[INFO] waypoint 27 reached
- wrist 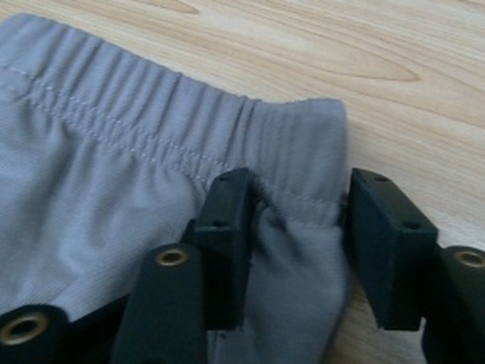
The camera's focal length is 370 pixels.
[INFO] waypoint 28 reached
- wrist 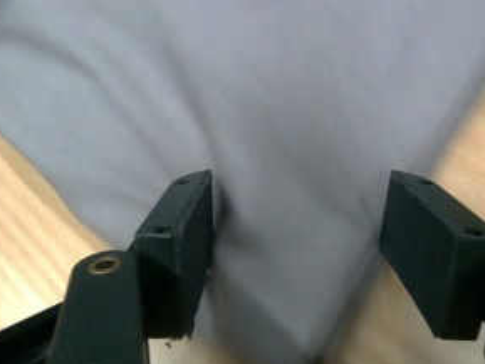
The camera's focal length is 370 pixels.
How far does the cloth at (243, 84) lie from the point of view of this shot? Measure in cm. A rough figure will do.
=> Around 13 cm
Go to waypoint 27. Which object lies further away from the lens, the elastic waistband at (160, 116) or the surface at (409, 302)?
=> The elastic waistband at (160, 116)
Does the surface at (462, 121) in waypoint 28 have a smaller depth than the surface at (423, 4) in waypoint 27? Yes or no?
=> Yes
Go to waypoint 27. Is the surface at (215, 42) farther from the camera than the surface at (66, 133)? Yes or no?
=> Yes
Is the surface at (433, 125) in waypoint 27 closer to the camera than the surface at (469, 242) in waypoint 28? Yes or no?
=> No
